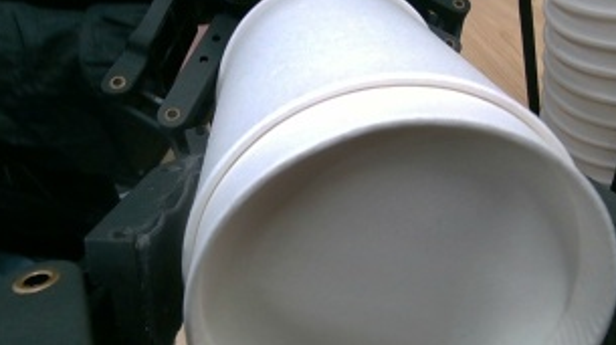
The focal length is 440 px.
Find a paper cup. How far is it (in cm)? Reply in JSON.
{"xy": [380, 239], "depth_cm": 6.6}
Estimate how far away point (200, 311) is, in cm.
6.5
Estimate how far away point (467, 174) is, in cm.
6.2
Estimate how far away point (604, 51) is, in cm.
19.0
